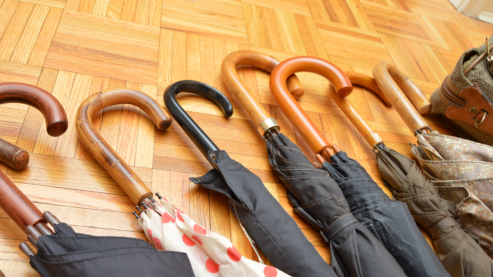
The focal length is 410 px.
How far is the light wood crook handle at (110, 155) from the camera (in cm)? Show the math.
Endpoints: (76, 111), (152, 196)
Real size ≈ 14.1 cm
Size in pixels = sqrt((152 - 76)^2 + (196 - 111)^2) = 114 px
Depth = focal length * real size / size in pixels = 410 * 14.1 / 114 = 50.7 cm
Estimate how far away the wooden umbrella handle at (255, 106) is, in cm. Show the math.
Endpoints: (227, 55), (279, 128)
Real size ≈ 14.2 cm
Size in pixels = sqrt((279 - 227)^2 + (128 - 55)^2) = 90 px
Depth = focal length * real size / size in pixels = 410 * 14.2 / 90 = 64.7 cm
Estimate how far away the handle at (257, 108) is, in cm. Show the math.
Endpoints: (226, 55), (279, 129)
Real size ≈ 14.2 cm
Size in pixels = sqrt((279 - 226)^2 + (129 - 55)^2) = 91 px
Depth = focal length * real size / size in pixels = 410 * 14.2 / 91 = 64.0 cm
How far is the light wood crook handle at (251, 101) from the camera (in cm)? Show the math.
Endpoints: (227, 55), (279, 129)
Real size ≈ 14.3 cm
Size in pixels = sqrt((279 - 227)^2 + (129 - 55)^2) = 90 px
Depth = focal length * real size / size in pixels = 410 * 14.3 / 90 = 65.1 cm
